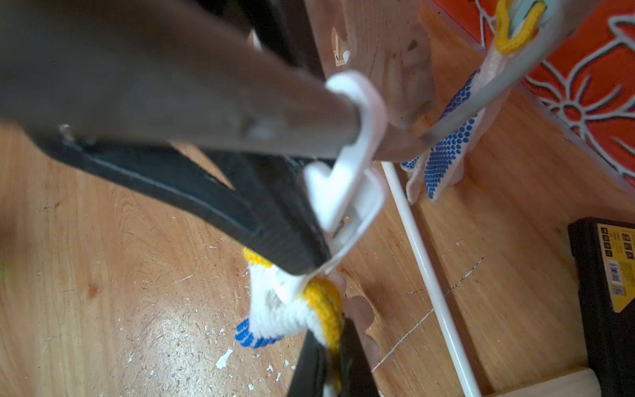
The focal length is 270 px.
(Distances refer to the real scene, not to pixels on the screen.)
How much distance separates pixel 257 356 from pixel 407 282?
0.171 metres

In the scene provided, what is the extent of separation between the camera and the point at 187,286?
0.322 meters

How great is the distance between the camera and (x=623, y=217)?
0.287 m

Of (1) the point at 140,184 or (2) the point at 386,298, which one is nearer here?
(1) the point at 140,184

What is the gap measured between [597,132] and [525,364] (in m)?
0.282

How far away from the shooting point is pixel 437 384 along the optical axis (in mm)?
261

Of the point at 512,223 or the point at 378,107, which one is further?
the point at 512,223

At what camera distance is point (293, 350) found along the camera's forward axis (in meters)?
0.286

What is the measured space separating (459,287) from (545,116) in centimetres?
25.3

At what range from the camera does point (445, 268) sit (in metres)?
0.293

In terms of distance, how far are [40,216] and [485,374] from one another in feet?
1.811

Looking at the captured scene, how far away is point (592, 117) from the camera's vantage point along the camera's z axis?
12.45 inches

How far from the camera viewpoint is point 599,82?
11.62 inches

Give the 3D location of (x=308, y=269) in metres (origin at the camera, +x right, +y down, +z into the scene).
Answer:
(-0.002, 0.016, 0.069)

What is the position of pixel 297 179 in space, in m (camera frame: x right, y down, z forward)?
(-0.005, -0.005, 0.066)

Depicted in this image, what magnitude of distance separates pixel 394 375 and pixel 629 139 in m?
0.369

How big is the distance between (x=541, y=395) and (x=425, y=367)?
0.099 m

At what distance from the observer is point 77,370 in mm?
306

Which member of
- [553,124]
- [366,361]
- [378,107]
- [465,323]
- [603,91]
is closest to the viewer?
[378,107]

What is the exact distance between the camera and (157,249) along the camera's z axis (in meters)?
0.341

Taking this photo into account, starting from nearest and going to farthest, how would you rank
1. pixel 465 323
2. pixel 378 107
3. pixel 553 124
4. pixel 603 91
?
pixel 378 107, pixel 465 323, pixel 603 91, pixel 553 124

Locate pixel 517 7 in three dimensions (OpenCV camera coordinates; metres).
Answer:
(0.114, -0.101, 0.141)
